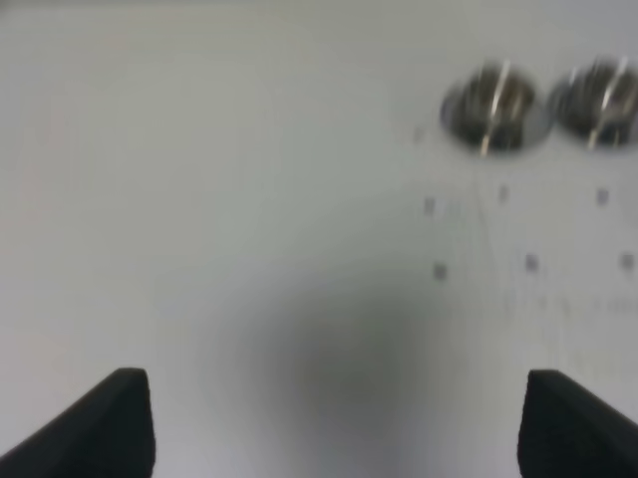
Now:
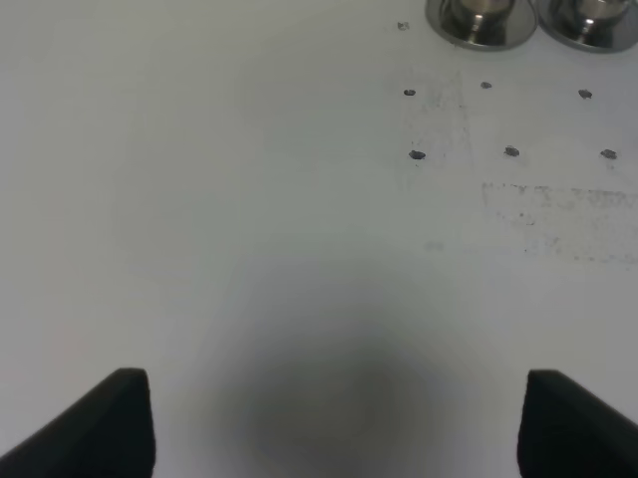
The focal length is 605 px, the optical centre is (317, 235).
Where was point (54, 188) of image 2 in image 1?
[97, 318]
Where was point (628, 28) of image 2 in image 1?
out of view
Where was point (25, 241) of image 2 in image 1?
[75, 378]
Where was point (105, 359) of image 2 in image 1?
out of view
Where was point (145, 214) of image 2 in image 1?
[183, 342]
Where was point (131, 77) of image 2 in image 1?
[158, 186]
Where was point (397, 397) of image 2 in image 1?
out of view
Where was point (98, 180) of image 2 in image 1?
[137, 307]
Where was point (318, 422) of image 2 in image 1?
out of view
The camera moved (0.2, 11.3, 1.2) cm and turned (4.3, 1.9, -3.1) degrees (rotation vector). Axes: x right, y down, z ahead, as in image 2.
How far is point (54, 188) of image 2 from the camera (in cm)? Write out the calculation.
In image 1: (97, 318)
Lens distortion: small
With the camera's turn undone = (97, 318) rotated by (-4.3, -1.9, 3.1) degrees = (66, 353)
Disparity in y = 353 - 188 = 165 px
Pixels from centre = 353 - 235 = 118 px
Depth = (focal length × move down - pixels from centre × move ahead) / disparity = (605 × 11.3 - 118 × 1.2) / 165 = (6836.5 - 141.6) / 165 = 6694.9 / 165 = 40.6 cm
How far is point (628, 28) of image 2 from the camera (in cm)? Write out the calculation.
In image 1: out of view, so can't triangulate
Estimated depth ≈ 50.9 cm
